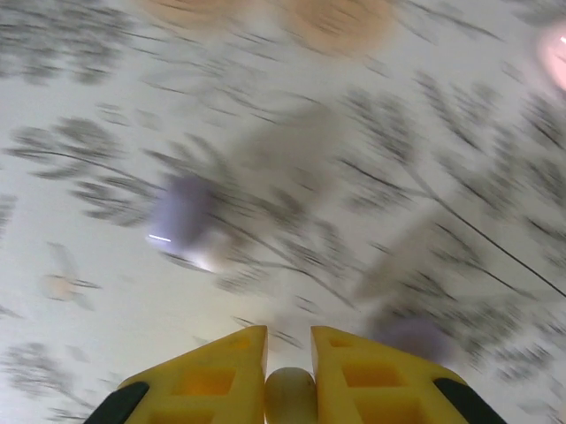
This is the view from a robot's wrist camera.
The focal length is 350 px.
does the camera sit more than 20 cm from point (115,148)
True or false? False.
Measure the straight-line distance from point (384,280) to point (35,346). 10.9 cm.
For point (13,176) and the small pale held earbud located at (290,393), which is farther from the camera? Point (13,176).
Along the viewing direction, how far away is the flowered table located at (398,132)? 9.7 cm.
Could you tell me how far apart point (13,176) and the small pale held earbud located at (290,393) really are? 10.0 cm.
